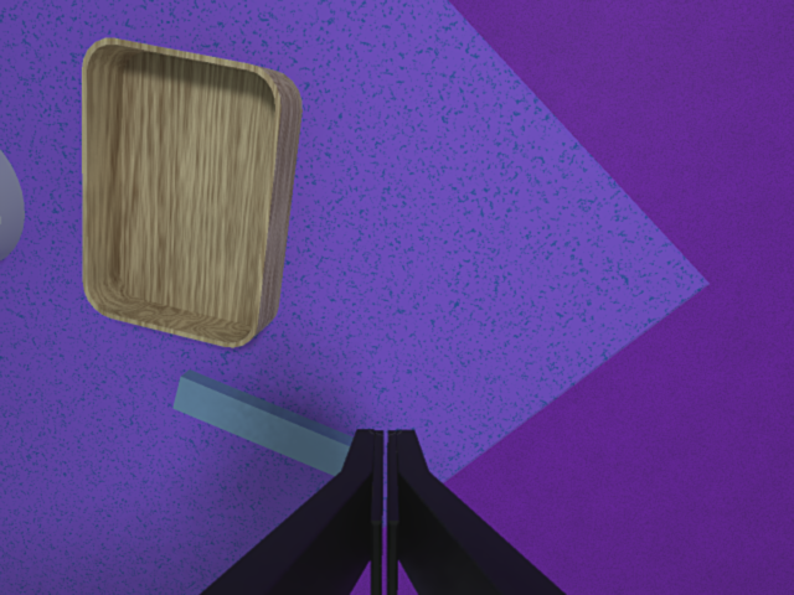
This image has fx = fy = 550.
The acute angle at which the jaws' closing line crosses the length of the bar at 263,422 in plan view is 19°.
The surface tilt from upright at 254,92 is 90°.
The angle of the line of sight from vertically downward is 20°.
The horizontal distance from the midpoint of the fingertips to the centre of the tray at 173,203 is 14.2 cm.
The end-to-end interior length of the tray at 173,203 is 13.8 cm.
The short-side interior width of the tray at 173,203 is 9.6 cm.
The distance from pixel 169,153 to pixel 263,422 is 16.3 cm.
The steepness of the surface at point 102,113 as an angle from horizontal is 90°.
